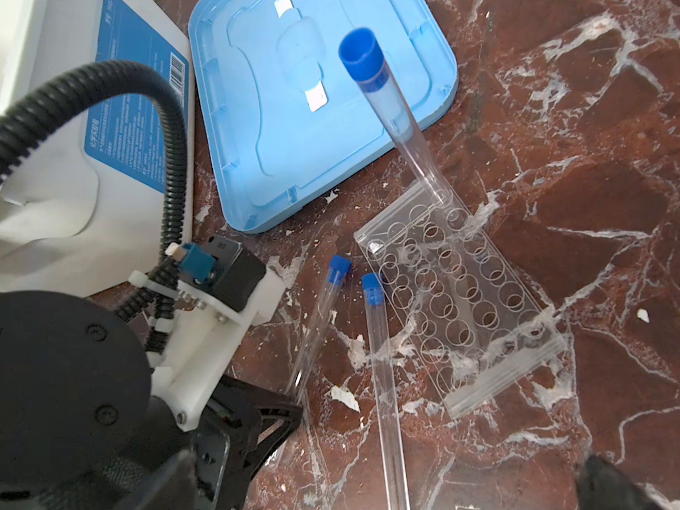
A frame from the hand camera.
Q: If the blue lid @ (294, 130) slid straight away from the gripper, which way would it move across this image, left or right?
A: left
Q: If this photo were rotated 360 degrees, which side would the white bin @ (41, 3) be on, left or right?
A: left
